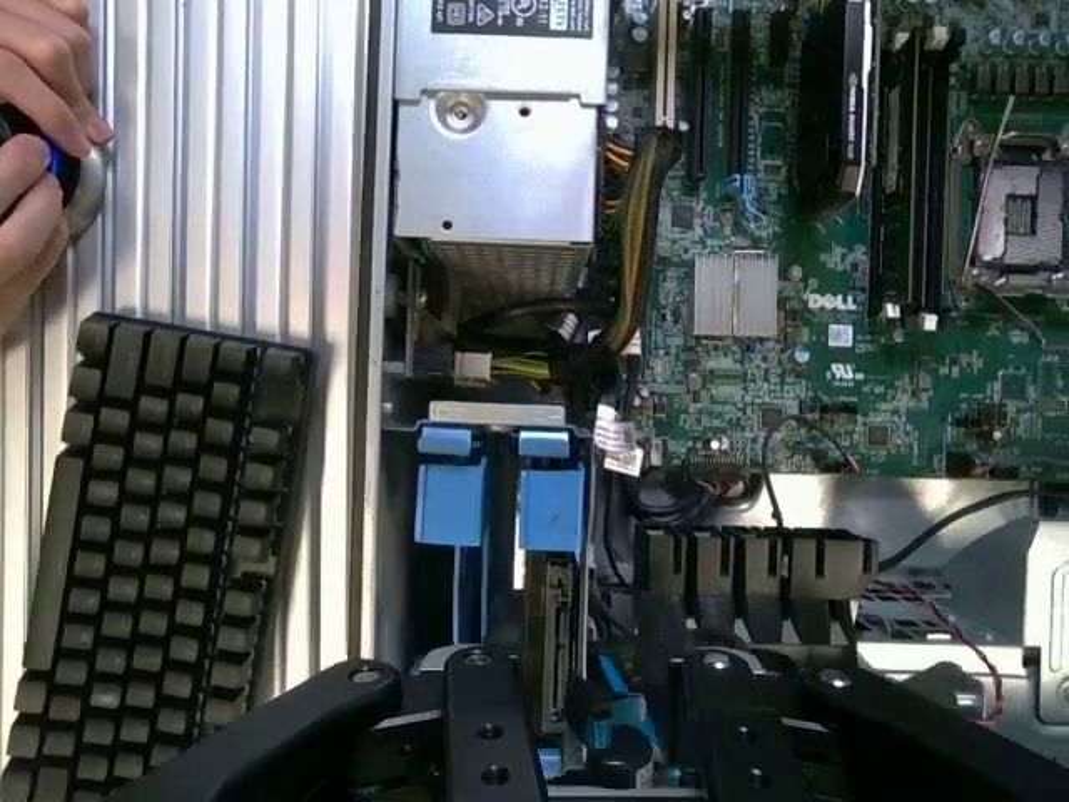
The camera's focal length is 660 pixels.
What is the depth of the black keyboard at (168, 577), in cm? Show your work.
True span ≈ 12.2 cm
Opposite edges: (41, 555), (271, 595)
Span in pixels = √((271 - 41)² + (595 - 555)²) = 233 px
Depth = focal length · true span / span in pixels = 660 · 12.2 / 233 = 34.6 cm
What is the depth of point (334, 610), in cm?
37.2
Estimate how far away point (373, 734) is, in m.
0.09
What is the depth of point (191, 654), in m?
0.34
